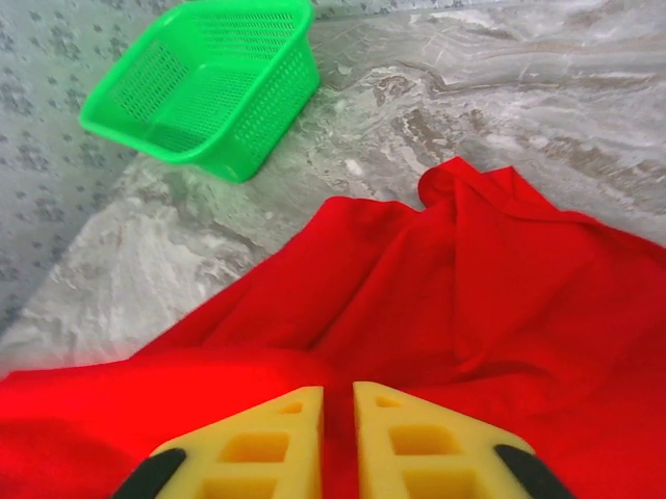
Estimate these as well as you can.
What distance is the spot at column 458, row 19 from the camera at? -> approximately 50.1 centimeters
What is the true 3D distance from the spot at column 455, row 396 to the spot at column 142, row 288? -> approximately 42.1 centimeters
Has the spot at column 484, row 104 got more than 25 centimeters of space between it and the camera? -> yes
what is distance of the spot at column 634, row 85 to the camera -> approximately 35.6 centimeters
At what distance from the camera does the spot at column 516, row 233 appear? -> approximately 30.5 centimeters
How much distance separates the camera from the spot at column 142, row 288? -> approximately 51.7 centimeters
